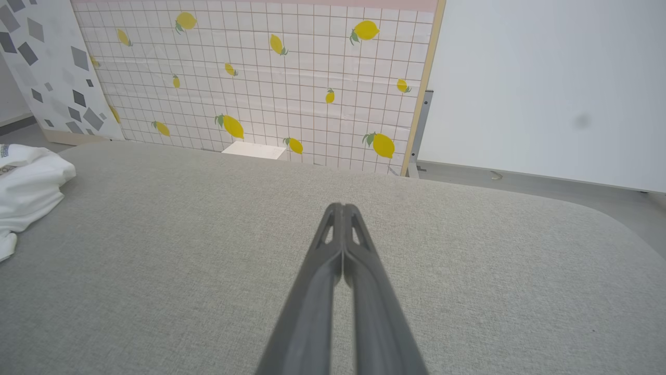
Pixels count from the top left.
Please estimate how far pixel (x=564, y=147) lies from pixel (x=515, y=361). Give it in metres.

1.108

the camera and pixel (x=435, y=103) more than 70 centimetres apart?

Yes.

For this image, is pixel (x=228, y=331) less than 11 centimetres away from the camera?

No.

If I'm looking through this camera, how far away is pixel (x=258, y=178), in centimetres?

41.3

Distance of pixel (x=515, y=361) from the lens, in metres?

0.202

